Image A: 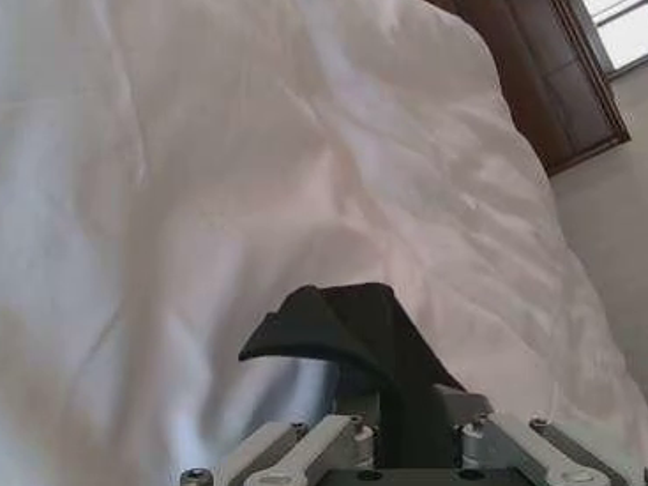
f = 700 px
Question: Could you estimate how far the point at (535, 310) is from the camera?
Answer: 81.6 cm

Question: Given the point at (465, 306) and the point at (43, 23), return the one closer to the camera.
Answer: the point at (43, 23)

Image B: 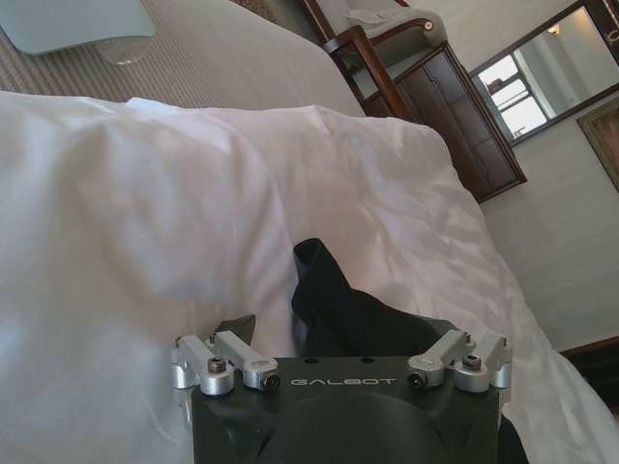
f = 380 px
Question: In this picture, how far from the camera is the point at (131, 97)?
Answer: 46.3 cm

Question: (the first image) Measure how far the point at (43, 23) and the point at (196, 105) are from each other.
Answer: 8.6 cm

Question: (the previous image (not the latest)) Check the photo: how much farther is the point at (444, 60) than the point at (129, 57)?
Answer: 70.9 cm

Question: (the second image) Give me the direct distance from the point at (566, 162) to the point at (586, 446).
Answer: 273.4 cm

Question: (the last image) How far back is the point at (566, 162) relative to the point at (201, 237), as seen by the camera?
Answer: 281.7 cm

